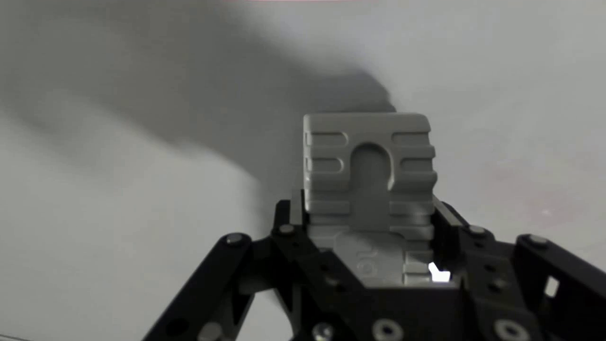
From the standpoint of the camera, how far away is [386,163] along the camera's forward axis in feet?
0.48

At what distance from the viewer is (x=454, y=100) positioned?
0.17 meters

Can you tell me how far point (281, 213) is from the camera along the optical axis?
0.476 feet

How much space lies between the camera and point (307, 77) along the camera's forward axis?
0.17 metres

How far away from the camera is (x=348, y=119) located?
148mm

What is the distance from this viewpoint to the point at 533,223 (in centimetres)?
18.8

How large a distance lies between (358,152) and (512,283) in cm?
7.4

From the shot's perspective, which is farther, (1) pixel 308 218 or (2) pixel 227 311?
(1) pixel 308 218

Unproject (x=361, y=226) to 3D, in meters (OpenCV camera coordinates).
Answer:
(0.025, 0.023, 0.144)

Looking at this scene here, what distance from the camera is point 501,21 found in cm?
16.1

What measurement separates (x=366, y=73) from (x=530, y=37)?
0.258ft

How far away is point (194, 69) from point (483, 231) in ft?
0.47

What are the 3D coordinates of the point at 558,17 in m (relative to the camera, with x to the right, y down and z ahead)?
(0.119, -0.071, 0.161)

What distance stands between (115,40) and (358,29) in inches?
4.49

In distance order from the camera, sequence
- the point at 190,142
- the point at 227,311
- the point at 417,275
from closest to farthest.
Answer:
1. the point at 227,311
2. the point at 417,275
3. the point at 190,142

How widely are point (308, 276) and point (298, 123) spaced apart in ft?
0.33

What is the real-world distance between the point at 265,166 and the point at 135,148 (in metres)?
0.07

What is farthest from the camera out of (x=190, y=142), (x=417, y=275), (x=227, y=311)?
(x=190, y=142)

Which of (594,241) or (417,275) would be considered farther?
(594,241)

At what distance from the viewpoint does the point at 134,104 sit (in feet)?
0.58

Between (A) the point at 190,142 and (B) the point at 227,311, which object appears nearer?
(B) the point at 227,311

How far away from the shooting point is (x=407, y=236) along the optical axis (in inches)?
5.65

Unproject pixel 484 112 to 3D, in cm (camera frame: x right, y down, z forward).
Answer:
(9.1, -2.9, 17.3)
